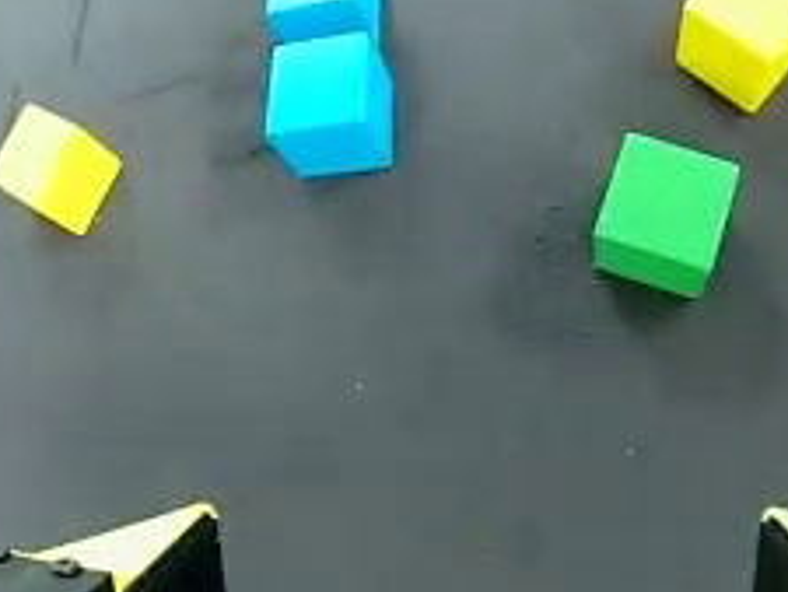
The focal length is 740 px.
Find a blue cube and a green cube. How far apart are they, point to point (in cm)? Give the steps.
Blue cube: pixel (330, 96), depth: about 19.8 cm
Green cube: pixel (667, 215), depth: about 17.5 cm
Offset across the image: about 9.3 cm
Depth offset = 19.8 - 17.5 = 2.3 cm
Total distance = sqrt(offset across the image^2 + depth offset^2) = sqrt(9.3^2 + 2.3^2) = 9.6 cm
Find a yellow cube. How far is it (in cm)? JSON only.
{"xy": [744, 26], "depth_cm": 18.8}
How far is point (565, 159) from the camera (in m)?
0.215
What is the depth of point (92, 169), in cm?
22.5
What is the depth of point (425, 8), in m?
0.240
